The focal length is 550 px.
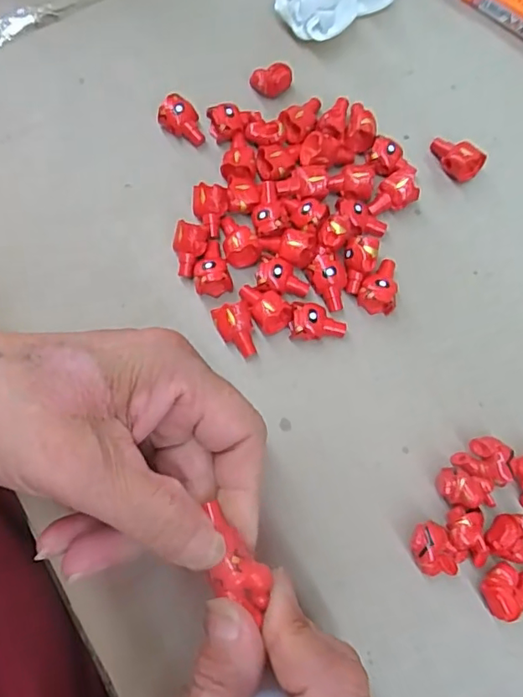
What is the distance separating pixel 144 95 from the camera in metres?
0.290

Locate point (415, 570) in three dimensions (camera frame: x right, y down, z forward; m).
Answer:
(0.063, 0.091, 0.226)

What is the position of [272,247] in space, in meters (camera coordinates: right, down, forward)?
(0.005, -0.048, 0.260)

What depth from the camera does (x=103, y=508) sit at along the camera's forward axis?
16.7 centimetres

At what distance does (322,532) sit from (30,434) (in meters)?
0.128

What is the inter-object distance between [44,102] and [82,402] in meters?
0.198

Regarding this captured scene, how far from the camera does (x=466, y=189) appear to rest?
0.277 meters

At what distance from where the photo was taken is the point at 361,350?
25.3 cm

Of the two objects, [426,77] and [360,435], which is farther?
[426,77]

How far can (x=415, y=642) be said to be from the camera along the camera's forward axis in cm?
21.6

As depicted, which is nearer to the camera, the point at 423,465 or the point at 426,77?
the point at 423,465

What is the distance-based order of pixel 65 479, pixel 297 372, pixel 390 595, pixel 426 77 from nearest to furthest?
pixel 65 479 < pixel 390 595 < pixel 297 372 < pixel 426 77

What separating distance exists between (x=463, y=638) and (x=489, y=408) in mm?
94

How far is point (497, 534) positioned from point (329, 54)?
25.1cm

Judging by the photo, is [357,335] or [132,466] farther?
[357,335]

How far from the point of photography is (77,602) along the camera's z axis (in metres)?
0.231

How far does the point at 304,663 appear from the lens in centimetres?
15.9

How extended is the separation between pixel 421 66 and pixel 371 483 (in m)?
0.220

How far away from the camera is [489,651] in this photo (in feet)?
0.707

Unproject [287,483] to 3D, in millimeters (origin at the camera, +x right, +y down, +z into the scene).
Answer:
(11, 58, 237)

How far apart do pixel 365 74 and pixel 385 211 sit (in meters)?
0.082

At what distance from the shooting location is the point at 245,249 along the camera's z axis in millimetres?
253

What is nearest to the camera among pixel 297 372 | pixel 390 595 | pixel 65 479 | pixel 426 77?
pixel 65 479
